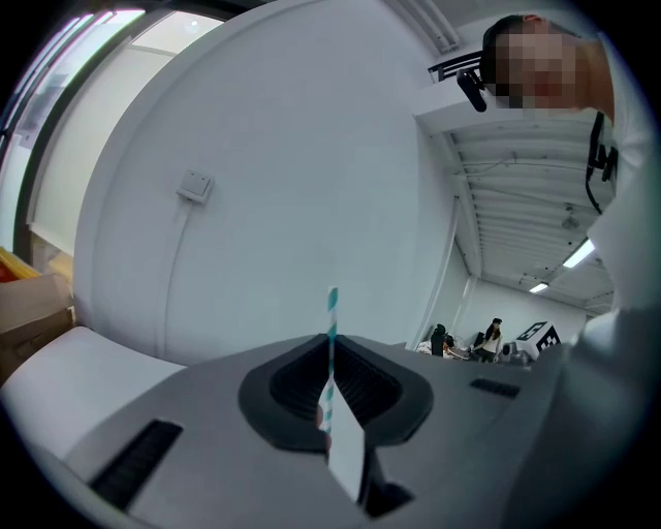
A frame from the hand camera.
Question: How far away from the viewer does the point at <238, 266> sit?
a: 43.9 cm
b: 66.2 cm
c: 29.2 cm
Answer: a: 43.9 cm

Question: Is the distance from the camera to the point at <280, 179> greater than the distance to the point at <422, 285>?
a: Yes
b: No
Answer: b: No

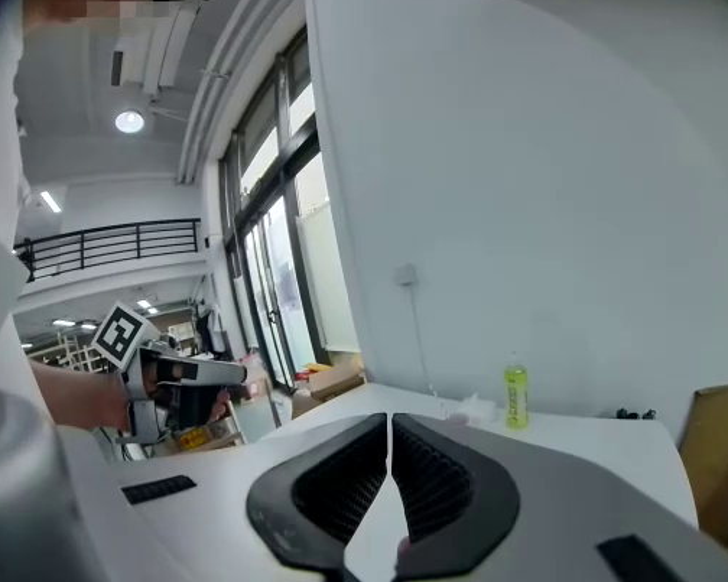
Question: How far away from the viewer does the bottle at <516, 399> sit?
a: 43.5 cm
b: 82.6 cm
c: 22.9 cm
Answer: a: 43.5 cm

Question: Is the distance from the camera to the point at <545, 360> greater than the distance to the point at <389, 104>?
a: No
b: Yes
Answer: a: No

